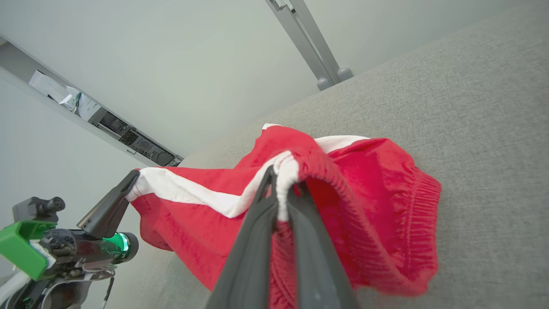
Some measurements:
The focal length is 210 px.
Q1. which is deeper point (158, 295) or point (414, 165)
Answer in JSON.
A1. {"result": "point (158, 295)"}

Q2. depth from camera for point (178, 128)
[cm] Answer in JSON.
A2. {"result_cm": 106.2}

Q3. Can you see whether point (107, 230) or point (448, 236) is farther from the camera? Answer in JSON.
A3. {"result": "point (107, 230)"}

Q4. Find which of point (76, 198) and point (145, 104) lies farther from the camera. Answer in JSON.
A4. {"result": "point (145, 104)"}

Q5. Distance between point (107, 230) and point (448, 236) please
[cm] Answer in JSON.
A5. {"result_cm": 32.8}

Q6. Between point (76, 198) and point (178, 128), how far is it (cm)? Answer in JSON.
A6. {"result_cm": 49.2}

